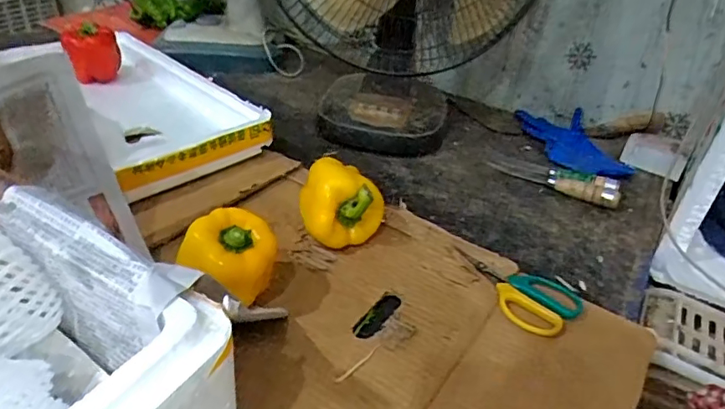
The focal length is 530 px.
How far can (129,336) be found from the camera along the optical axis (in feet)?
1.002

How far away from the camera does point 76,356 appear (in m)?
0.328

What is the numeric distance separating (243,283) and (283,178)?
21.8 cm

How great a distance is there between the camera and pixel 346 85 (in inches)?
30.03

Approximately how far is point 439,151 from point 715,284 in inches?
14.49

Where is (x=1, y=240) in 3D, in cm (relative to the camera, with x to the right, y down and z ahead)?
(-21.3, 2.1, 31.3)

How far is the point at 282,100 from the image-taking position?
903mm

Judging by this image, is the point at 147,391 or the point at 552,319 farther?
the point at 552,319

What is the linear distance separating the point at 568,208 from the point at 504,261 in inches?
5.73

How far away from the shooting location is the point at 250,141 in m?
0.677

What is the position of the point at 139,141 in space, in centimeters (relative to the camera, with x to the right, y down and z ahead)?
(-29.4, -8.3, 70.0)

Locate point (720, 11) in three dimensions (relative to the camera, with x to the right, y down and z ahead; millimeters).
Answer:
(443, -239, 659)

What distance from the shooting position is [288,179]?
0.670 m

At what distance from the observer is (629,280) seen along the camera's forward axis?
0.584 metres

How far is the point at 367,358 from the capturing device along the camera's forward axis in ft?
1.553

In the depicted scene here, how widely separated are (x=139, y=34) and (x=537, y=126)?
0.770m

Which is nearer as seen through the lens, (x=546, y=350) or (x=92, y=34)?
(x=546, y=350)

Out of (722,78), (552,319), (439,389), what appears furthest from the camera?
(722,78)

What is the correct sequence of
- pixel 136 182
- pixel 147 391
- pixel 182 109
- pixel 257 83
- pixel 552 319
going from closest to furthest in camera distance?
pixel 147 391
pixel 552 319
pixel 136 182
pixel 182 109
pixel 257 83

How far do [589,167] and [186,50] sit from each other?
0.666 metres

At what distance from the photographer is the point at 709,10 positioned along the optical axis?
66.5 cm

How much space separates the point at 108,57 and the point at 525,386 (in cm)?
76.5

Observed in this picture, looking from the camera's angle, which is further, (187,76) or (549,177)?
(187,76)
